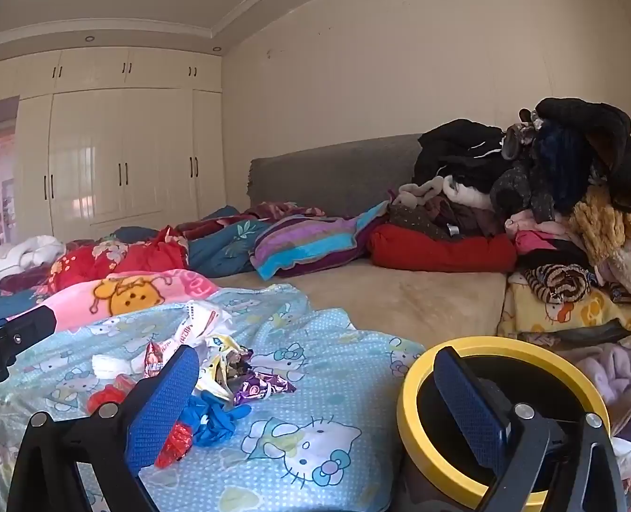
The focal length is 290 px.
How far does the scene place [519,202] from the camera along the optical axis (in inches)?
29.15

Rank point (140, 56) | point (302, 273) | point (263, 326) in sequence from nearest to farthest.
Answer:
point (263, 326), point (302, 273), point (140, 56)

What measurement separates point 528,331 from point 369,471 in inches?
27.90

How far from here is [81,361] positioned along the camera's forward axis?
15.07 inches

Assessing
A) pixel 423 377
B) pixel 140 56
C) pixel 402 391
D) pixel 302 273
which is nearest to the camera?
pixel 402 391

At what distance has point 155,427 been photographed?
71 millimetres

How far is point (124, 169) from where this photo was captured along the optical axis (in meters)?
2.29

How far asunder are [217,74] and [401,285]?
3382 millimetres

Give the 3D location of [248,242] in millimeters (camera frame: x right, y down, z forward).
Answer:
(-262, -52, 1105)

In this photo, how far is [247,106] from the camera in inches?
106.21

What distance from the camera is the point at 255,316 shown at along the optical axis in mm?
577

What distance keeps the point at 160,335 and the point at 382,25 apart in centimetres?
231.5

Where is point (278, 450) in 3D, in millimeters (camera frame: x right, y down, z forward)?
(-38, 196, 242)

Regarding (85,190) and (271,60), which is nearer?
(85,190)

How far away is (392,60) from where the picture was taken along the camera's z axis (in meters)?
1.64

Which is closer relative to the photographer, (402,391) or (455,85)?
(402,391)

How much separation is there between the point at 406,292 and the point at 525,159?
2.281 ft

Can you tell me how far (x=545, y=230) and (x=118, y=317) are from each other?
122.2 centimetres

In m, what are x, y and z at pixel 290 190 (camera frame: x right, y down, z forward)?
(-0.191, -0.494, 2.139)

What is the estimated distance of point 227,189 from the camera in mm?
3195

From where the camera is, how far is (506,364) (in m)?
0.33

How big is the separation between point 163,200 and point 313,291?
2539 millimetres
